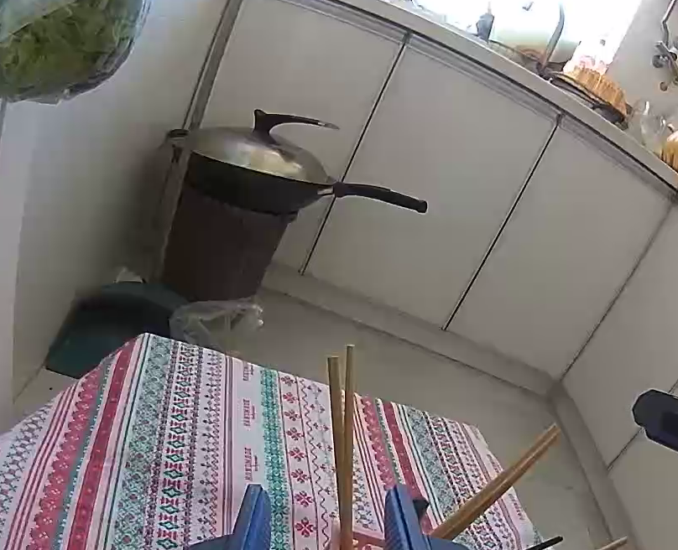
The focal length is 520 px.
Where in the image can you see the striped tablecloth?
(131,498)

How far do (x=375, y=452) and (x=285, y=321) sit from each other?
2.445 ft

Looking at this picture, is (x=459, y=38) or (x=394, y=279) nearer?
(x=459, y=38)

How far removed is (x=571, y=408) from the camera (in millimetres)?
1308

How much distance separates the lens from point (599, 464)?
1092 millimetres

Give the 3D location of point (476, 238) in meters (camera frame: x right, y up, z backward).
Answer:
(0.337, 0.097, -1.253)

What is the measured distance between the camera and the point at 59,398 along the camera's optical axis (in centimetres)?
43.3

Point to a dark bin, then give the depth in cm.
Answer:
(222, 246), 98.4 cm

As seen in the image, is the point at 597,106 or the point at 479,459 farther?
the point at 597,106

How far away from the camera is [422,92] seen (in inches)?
44.18

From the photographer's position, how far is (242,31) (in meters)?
1.073

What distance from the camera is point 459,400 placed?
124.2cm

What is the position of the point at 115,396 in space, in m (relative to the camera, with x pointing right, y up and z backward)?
(-0.219, -0.111, -0.461)

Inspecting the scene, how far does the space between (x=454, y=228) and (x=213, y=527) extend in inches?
39.65

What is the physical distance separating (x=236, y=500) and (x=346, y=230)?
91.7 cm

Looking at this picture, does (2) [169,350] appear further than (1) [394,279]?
No

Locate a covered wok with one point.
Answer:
(265, 162)

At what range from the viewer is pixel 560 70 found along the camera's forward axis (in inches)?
56.38

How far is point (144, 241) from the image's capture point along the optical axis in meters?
1.121

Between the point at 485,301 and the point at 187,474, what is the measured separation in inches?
41.52
